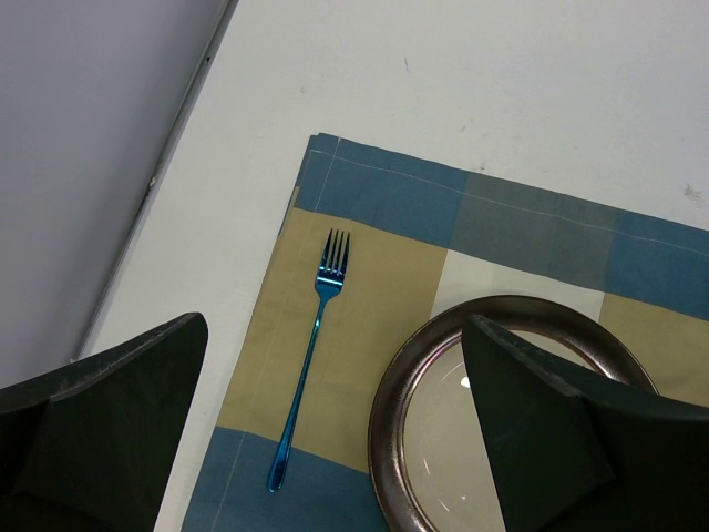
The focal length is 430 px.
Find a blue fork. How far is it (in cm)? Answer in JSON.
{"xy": [329, 272], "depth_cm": 37.1}
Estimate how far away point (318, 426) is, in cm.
34.0
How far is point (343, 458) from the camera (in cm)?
33.3
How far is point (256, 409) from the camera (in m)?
0.34
